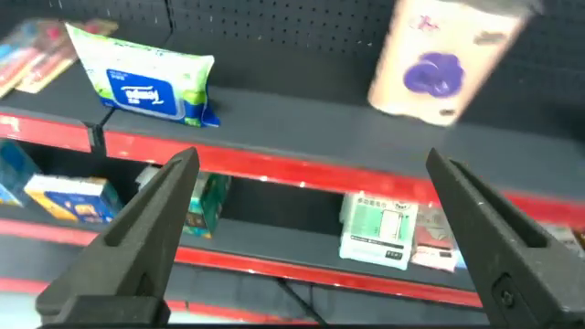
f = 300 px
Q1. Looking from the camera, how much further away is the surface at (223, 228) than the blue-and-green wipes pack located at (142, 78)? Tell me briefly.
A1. 0.402m.

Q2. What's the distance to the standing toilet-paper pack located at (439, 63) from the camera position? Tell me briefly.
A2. The depth is 0.440m.

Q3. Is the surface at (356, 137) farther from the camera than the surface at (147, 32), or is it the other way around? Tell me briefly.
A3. The more distant is the surface at (147, 32).

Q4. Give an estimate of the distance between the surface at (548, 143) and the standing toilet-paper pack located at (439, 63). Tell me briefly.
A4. It comes to 0.260m.

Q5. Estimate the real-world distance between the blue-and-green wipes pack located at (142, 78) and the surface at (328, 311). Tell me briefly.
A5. It comes to 0.976m.

